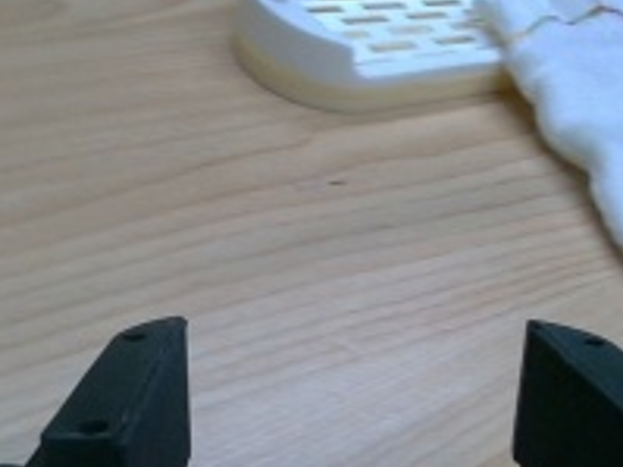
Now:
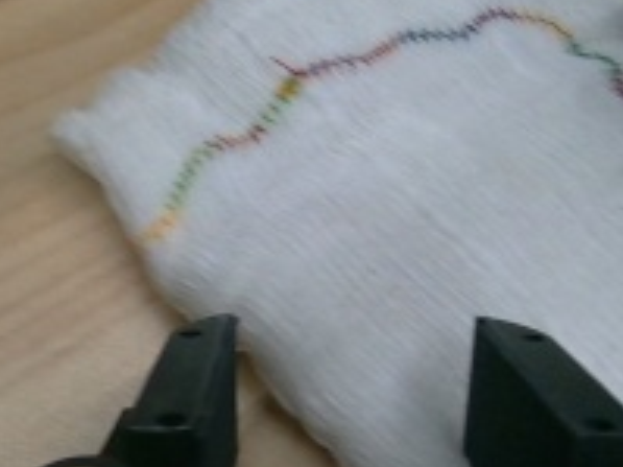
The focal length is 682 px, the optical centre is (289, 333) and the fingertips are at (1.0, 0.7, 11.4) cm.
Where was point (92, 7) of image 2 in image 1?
[436, 141]
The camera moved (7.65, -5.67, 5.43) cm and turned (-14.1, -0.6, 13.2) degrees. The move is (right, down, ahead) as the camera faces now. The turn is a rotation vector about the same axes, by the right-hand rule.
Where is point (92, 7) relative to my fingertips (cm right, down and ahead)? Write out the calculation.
Same point in image 1: (436, 141)
Lens distortion: small
Without the rotation = (436, 141) rotated by (14.1, 0.6, -13.2) degrees = (387, -92)
Parallax in x = 387 - 92 = 295 px
Pixels from centre = 387 - 289 = 98 px
Depth = (focal length · move right - pixels from centre · move ahead) / parallax = (682 · 7.65 - 98 · 5.43) / 295 = (5217.3 - 532.14) / 295 = 4685.16 / 295 = 15.9 cm
Right of the camera = (x - centre x) · depth / focal length = (92 - 289) · 15.9 / 682 = -4.6 cm
Down from the camera = (y - centre y) · depth / focal length = (7 - 333) · 15.9 / 682 = -7.6 cm
Offset = (right, down, depth) - fingertips = (-4.6, -7.6, 15.9) - (1.0, 0.7, 11.4) = (-5.6, -8.3, 4.5) cm
Between the fingers? no
